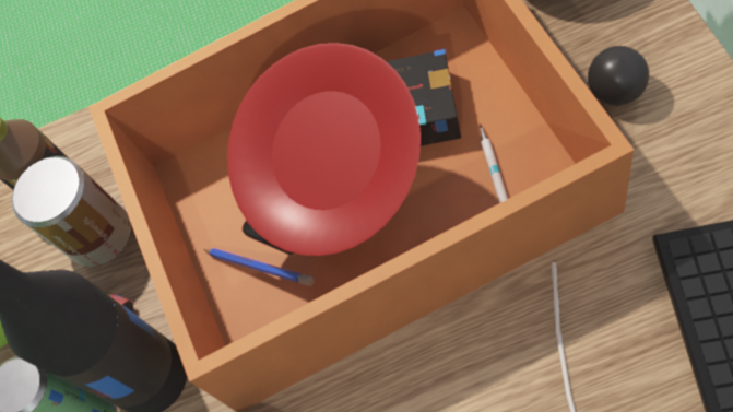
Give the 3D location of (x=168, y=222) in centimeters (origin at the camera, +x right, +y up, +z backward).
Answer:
(-19.5, -1.6, -85.8)

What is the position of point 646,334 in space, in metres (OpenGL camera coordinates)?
(0.241, -0.111, -0.757)

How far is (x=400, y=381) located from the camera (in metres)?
0.782

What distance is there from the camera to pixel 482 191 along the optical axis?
0.842 m

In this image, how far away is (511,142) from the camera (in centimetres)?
85.8

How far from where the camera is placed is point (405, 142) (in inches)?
28.88

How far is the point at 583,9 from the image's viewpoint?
91.0cm

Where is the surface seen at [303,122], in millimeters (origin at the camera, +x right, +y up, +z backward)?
(-57, 75, -786)

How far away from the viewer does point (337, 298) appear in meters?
0.697

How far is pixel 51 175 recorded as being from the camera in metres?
0.818

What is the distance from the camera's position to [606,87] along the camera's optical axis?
81.8 centimetres

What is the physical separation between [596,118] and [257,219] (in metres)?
0.305

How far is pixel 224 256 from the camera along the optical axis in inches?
33.59

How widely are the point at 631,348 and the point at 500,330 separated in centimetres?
11.2

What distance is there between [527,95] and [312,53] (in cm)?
23.2
